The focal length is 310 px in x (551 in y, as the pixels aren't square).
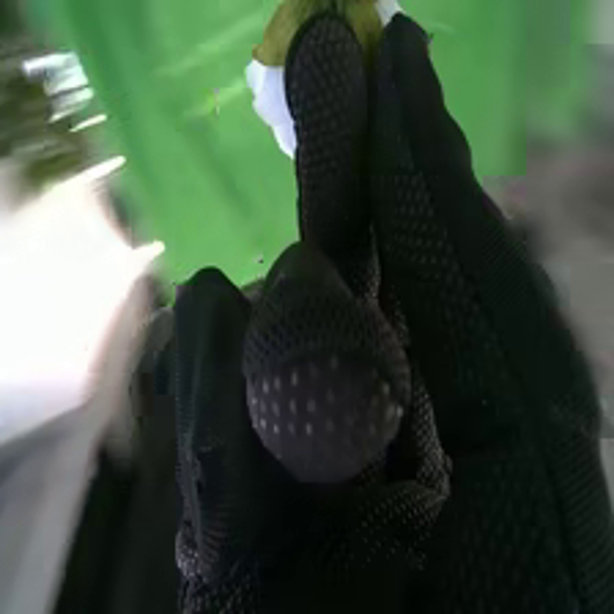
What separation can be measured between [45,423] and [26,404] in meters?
0.248

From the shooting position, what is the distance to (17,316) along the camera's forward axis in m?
2.305

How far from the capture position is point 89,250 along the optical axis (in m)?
2.733

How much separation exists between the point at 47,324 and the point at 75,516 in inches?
35.13

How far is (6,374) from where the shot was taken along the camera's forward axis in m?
2.378

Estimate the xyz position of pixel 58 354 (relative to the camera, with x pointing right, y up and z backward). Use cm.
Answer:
(-208.2, -23.4, -254.1)

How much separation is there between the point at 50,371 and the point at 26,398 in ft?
0.712

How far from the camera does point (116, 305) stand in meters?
2.989

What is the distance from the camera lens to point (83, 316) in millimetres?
2690

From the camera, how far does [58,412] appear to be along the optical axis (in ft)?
8.736

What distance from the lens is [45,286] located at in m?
2.425

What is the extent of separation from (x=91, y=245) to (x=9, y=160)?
647 millimetres

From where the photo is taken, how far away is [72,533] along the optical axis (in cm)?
240.2

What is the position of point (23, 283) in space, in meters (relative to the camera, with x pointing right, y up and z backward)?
(-2.158, 0.090, -2.309)
